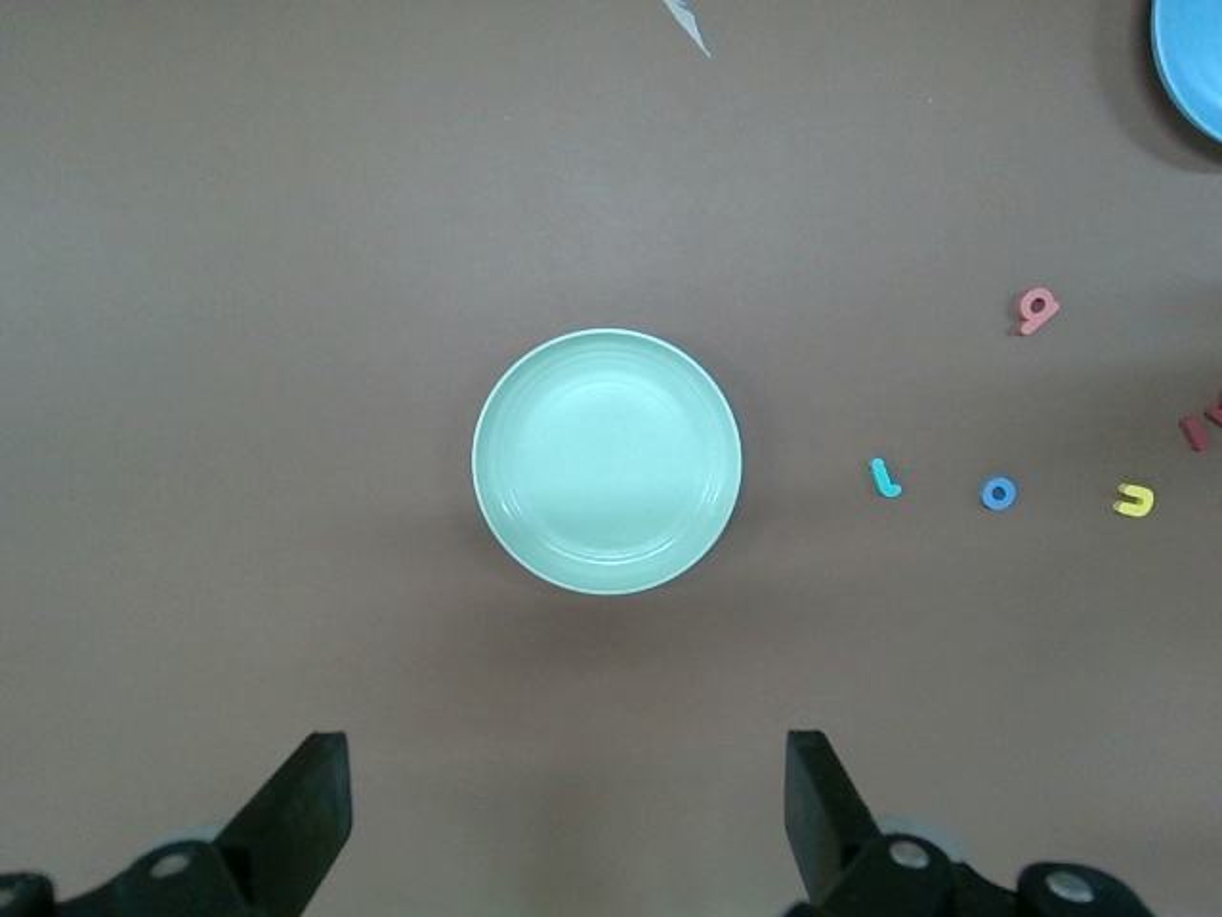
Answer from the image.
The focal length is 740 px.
Tell me the distance from the viewpoint to the green plate. Answer in inches.
Answer: Its depth is about 22.2 inches.
For my lab report, what is the width of the green plate in inches?
Answer: Close to 7.8 inches.
